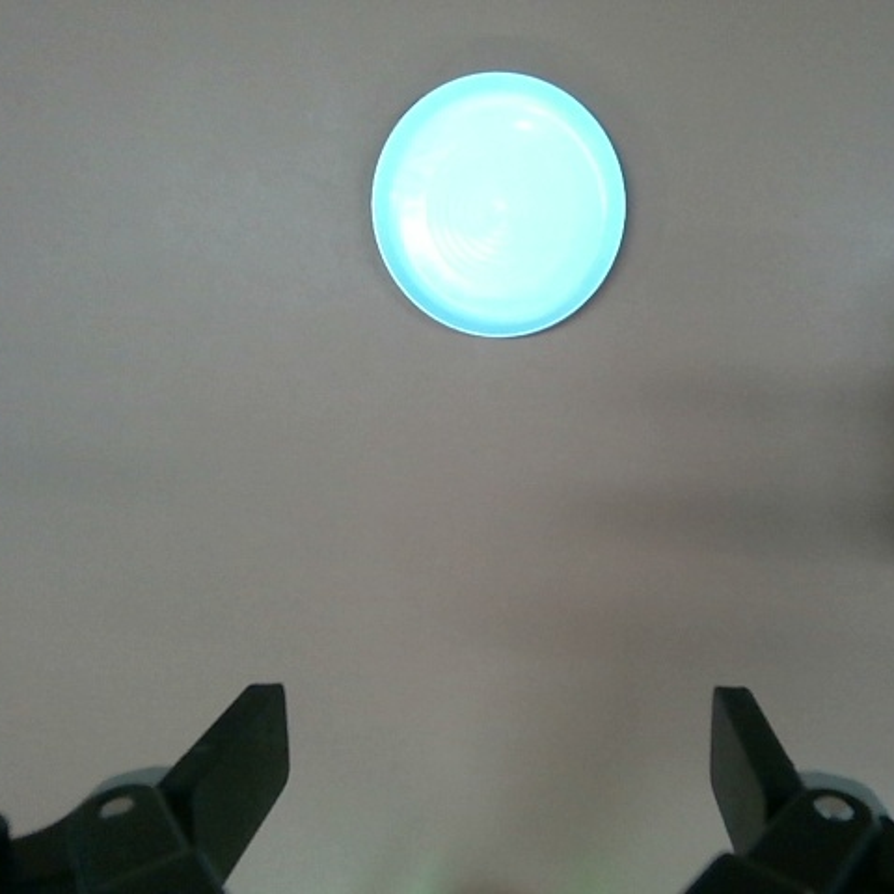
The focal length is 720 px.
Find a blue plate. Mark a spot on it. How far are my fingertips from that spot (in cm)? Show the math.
Where the fingertips would meet: at (498, 727), depth ≈ 16.4 cm
Blue plate: at (498, 185), depth ≈ 53.6 cm
Forward = object depth - fingertip depth = 53.6 - 16.4 = 37.2 cm
Right of the fingertips ≈ -2.4 cm
Down from the fingertips ≈ -26.3 cm
Total distance = √(forward² + right² + down²) = √(37.2² + (-2.4)² + (-26.3)²) = 45.6 cm
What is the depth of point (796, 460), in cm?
58.1
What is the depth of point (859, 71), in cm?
51.9
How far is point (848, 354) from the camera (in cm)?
56.2
